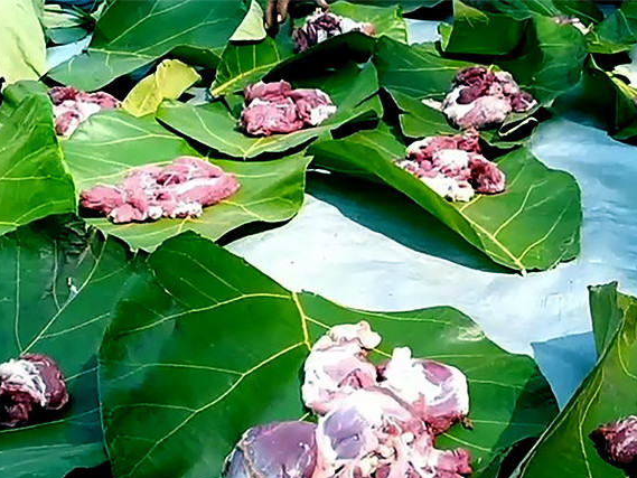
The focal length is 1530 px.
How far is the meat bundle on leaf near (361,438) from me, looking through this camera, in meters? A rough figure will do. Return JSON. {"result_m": 1.2}
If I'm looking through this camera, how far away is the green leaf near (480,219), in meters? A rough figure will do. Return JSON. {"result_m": 1.6}
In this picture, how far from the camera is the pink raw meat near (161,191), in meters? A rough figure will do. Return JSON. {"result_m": 1.6}
